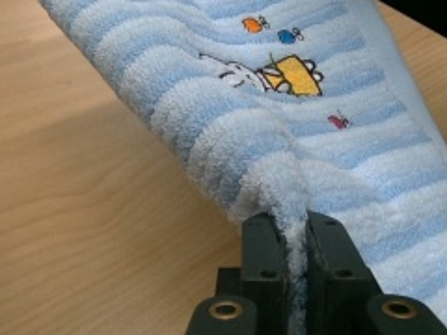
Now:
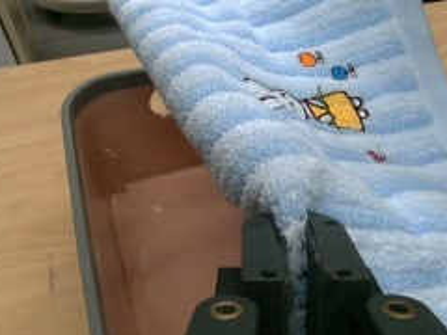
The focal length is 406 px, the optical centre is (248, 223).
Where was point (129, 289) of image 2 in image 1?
out of view
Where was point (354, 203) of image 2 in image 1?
moved
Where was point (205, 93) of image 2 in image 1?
moved
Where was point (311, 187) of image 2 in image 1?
moved
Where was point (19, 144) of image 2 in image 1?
out of view
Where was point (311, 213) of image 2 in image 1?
moved
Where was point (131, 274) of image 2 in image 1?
out of view
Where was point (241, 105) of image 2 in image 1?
moved
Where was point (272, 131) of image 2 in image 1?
moved
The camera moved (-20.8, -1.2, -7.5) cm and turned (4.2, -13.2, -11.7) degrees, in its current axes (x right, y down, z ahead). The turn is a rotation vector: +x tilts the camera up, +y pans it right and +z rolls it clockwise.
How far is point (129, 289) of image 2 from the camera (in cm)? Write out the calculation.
Match in image 1: out of view, so can't triangulate
Depth by eye ≈ 26.0 cm
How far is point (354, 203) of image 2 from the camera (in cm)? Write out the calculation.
Match in image 1: it moved, so can't triangulate
Depth by eye ≈ 13.9 cm
